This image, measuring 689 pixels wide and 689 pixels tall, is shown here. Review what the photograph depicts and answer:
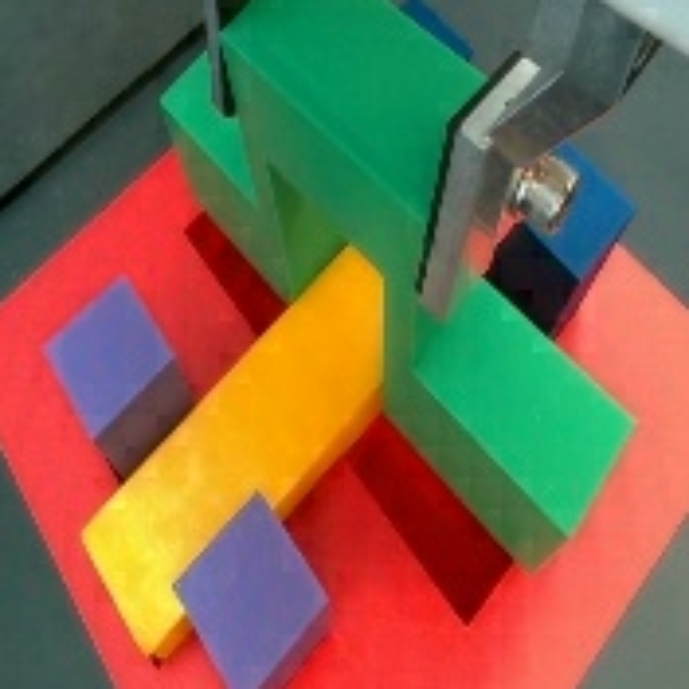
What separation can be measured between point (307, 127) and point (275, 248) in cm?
7.1

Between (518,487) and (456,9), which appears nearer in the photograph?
(518,487)

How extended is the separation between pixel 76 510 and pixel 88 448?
0.060 ft

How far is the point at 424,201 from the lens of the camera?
0.130 meters

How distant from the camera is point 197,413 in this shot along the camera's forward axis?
0.208 metres

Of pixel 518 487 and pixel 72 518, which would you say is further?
pixel 72 518

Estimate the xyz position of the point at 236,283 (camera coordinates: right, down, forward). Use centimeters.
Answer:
(-4.6, -1.9, 25.7)

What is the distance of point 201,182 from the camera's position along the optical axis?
237mm

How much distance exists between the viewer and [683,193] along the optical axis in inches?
13.20

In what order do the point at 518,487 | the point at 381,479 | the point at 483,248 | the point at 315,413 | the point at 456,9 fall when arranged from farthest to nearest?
the point at 456,9 → the point at 381,479 → the point at 315,413 → the point at 518,487 → the point at 483,248

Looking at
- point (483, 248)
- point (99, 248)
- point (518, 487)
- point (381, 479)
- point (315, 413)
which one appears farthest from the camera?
point (99, 248)

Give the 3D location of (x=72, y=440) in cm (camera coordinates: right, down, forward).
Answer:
(-10.6, 2.8, 23.4)

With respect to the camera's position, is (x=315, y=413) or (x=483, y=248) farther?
(x=315, y=413)

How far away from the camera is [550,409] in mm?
178

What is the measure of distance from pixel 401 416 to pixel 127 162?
0.218m

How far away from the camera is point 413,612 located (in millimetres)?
214

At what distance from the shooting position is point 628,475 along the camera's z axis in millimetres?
230

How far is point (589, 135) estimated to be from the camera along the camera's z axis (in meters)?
0.348

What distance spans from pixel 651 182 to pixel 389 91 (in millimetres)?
251

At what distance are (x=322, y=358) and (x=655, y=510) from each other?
0.125 meters

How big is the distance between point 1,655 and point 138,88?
0.244 meters

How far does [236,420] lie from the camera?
0.207 metres

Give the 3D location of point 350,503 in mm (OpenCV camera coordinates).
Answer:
(2, 43, 226)
